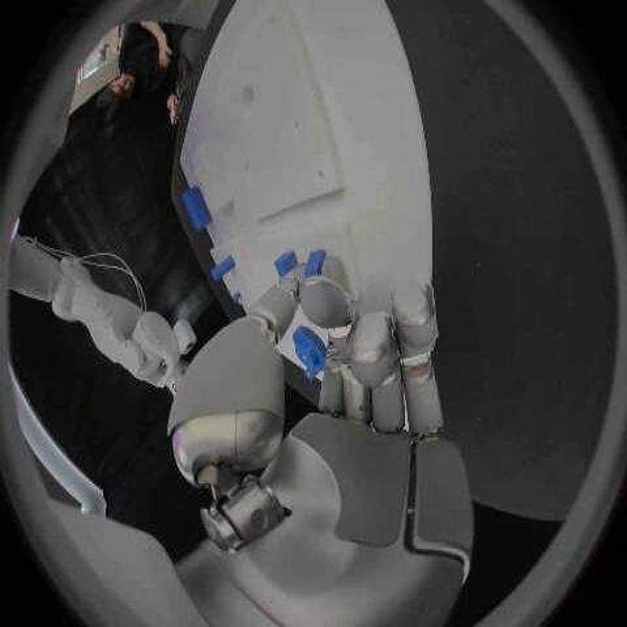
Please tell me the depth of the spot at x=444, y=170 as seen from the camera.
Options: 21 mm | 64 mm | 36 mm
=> 64 mm
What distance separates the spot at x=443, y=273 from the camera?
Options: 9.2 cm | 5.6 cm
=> 9.2 cm
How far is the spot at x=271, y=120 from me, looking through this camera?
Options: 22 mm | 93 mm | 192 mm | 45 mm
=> 93 mm
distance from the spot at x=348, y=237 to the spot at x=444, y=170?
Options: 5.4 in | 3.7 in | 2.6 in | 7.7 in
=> 2.6 in
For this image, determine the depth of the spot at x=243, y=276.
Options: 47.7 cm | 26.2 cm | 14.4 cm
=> 26.2 cm
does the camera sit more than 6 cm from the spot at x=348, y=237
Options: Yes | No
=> Yes
